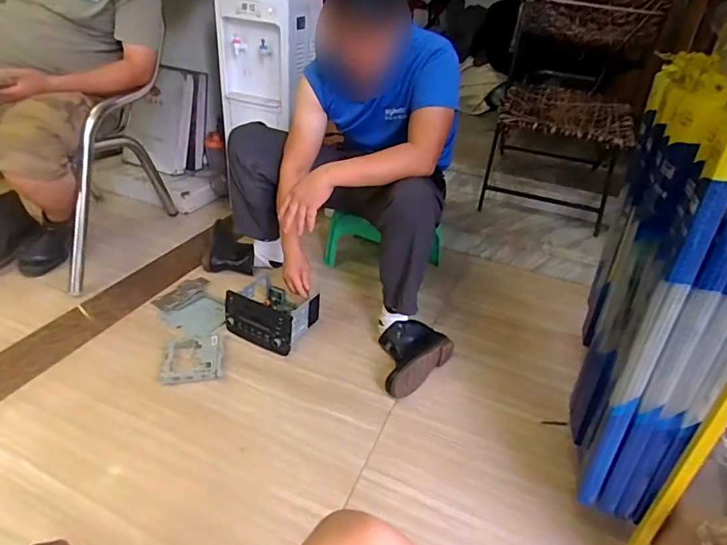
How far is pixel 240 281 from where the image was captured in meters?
1.435

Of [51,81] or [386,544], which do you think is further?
[51,81]

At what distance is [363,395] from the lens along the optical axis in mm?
1138

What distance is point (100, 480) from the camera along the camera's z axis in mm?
922

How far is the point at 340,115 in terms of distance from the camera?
3.962ft

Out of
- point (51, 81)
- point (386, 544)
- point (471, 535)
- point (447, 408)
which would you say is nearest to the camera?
point (386, 544)

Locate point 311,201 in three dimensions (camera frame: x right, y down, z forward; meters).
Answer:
(-0.113, -0.157, 1.015)

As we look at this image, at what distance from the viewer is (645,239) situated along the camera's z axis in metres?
0.697

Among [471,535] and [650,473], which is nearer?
[650,473]

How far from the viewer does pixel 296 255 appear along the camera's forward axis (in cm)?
124.1

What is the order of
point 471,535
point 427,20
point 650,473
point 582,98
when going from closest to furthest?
point 650,473 → point 471,535 → point 582,98 → point 427,20

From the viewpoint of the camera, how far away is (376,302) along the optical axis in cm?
139.4

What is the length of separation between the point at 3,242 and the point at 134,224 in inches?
15.31

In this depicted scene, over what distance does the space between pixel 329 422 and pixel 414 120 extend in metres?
0.723

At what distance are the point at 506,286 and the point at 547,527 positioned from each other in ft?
2.434

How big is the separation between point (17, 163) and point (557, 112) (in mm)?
1488

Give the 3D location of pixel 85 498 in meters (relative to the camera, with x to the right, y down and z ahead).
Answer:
(-0.501, 0.407, 0.893)

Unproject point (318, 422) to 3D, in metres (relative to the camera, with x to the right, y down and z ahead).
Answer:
(-0.098, 0.333, 1.063)

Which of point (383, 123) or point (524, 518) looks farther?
point (383, 123)

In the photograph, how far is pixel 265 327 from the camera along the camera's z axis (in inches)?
47.53

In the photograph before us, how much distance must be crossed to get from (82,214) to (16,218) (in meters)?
0.361

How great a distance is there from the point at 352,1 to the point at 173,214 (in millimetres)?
1109

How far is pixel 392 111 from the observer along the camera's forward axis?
1.140 meters
